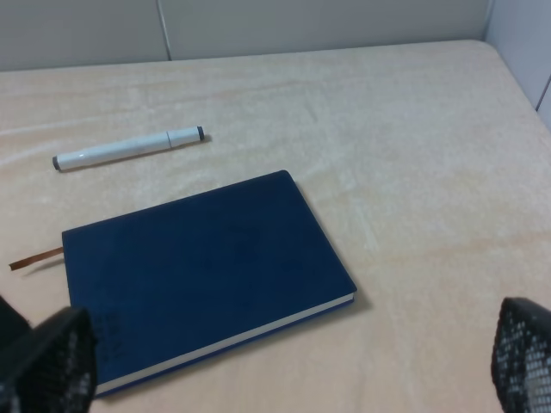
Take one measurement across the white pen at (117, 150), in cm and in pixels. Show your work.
Real span ≈ 14.7 cm
Edges: (53, 164), (202, 132)
Apparent span = √((202 − 53)² + (164 − 132)²) = 152 px
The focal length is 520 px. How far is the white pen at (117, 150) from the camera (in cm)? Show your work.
Depth = focal length × real span / apparent span = 520 × 14.7 / 152 = 50.3 cm
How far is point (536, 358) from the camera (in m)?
0.101
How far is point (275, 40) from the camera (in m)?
0.640
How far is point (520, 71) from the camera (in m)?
0.599
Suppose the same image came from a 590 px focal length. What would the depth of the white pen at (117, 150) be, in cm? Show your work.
Depth = focal length × real span / apparent span = 590 × 14.7 / 152 = 57.1 cm
